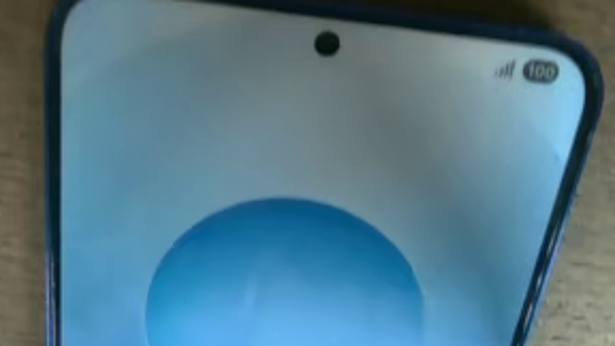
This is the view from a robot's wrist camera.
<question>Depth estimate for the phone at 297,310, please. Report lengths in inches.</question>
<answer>The phone at 297,310 sits about 4.1 inches away.</answer>
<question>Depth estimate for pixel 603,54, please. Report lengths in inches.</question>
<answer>Pixel 603,54 sits about 4.1 inches away.</answer>
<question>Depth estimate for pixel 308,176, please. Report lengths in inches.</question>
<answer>Pixel 308,176 sits about 3.9 inches away.</answer>
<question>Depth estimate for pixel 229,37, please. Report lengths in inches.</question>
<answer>Pixel 229,37 sits about 3.6 inches away.</answer>
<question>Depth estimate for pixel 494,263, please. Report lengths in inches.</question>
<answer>Pixel 494,263 sits about 4.1 inches away.</answer>
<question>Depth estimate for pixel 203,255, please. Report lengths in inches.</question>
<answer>Pixel 203,255 sits about 4.0 inches away.</answer>
